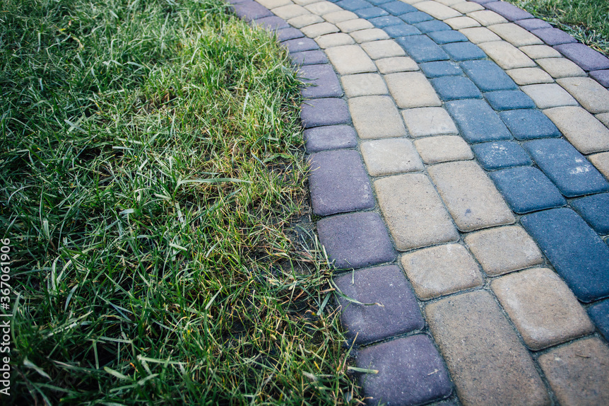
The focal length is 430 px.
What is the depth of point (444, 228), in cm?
65.1
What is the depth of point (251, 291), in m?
0.58
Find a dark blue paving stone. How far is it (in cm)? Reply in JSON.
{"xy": [578, 254], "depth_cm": 61.9}
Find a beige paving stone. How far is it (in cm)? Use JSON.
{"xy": [541, 307], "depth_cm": 56.6}
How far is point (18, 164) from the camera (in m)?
0.72
